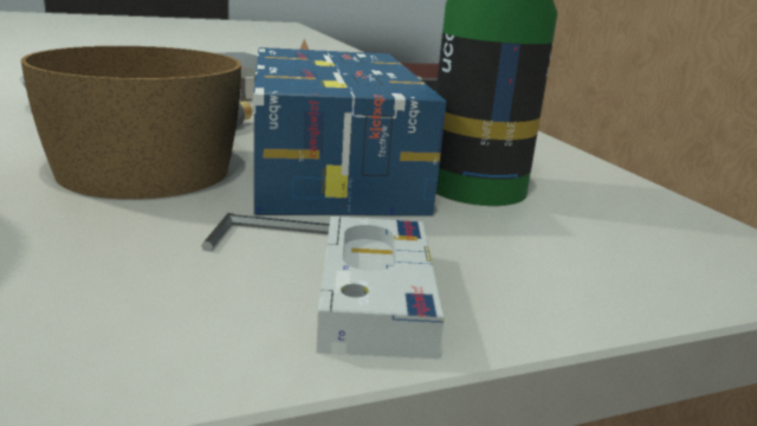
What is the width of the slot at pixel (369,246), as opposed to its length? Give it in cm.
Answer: ~2 cm.
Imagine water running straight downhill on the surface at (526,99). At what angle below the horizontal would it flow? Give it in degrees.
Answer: ~90°.
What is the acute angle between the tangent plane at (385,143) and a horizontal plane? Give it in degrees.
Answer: ~90°.
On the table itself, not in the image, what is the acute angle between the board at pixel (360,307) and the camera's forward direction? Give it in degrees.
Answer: ~3°.
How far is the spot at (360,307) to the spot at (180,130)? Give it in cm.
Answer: ~15 cm.
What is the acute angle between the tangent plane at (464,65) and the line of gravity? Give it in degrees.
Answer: ~0°.
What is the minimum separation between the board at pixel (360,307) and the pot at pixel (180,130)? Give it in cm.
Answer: ~9 cm.
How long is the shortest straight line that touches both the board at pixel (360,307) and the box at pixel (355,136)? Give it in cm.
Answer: ~4 cm.
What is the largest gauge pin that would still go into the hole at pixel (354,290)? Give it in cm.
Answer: ~1 cm.
